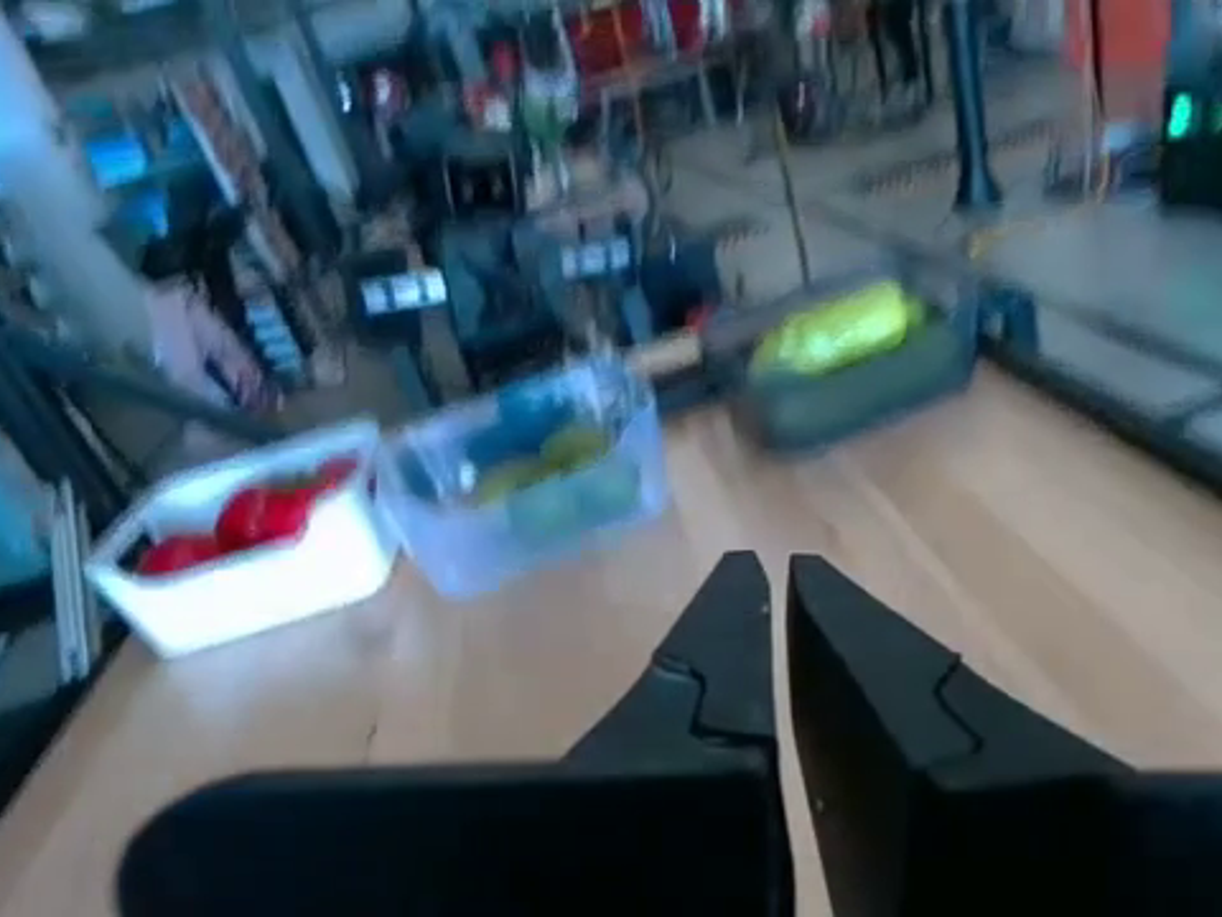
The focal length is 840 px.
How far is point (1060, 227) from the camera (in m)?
3.351
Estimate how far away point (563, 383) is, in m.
0.688
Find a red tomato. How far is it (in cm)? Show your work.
Location: (179, 551)
Edge pixels: (141, 559), (219, 546)
Span in pixels = √((219 − 141)² + (559 − 546)²) = 79 px
Physical span ≈ 5.5 cm
Depth = focal length × physical span ÷ span in pixels = 840 × 5.5 ÷ 79 = 58.5 cm
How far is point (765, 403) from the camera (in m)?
0.600
